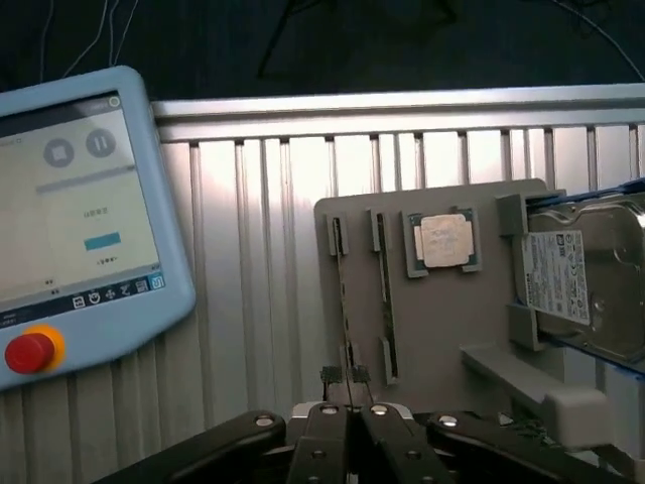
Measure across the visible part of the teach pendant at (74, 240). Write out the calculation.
Actual size: about 22.9 cm
Endpoints: (37, 84), (103, 363)
Apparent size = sqrt((103 - 37)^2 + (363 - 84)^2) = 287 px
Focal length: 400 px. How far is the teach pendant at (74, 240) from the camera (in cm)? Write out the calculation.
Depth = focal length * actual size / apparent size = 400 * 22.9 / 287 = 31.9 cm
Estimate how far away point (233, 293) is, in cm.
34.6
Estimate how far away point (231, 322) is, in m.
0.346
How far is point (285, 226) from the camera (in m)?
0.352
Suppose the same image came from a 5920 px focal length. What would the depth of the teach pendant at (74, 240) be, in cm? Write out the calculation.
Depth = focal length * actual size / apparent size = 5920 * 22.9 / 287 = 472.4 cm
